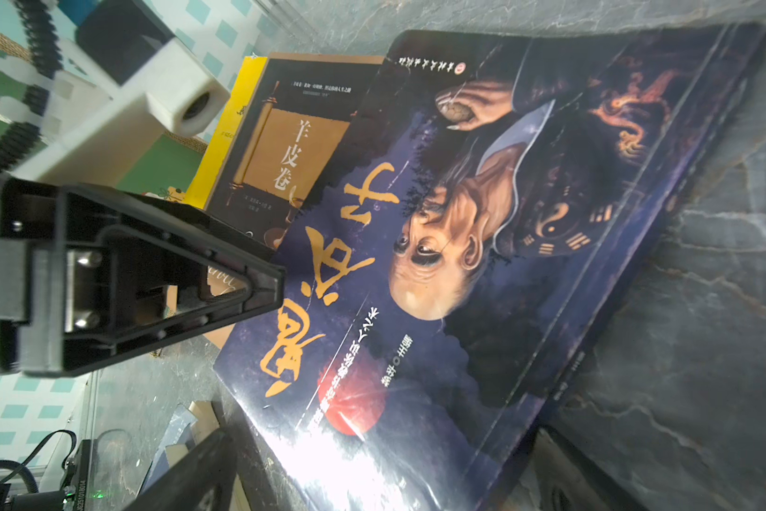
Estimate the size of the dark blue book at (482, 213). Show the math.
Physical span ≈ 20.2 cm
Edges: (310, 508), (586, 36)
Apparent span = √((586 - 310)² + (508 - 36)²) = 547 px
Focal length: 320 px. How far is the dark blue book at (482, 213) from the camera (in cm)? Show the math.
Depth = focal length · physical span / apparent span = 320 · 20.2 / 547 = 11.8 cm
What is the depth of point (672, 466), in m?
0.083
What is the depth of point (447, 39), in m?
0.159
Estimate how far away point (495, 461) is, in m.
0.095
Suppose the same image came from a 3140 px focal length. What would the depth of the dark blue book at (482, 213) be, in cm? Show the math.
Depth = focal length · physical span / apparent span = 3140 · 20.2 / 547 = 116.0 cm
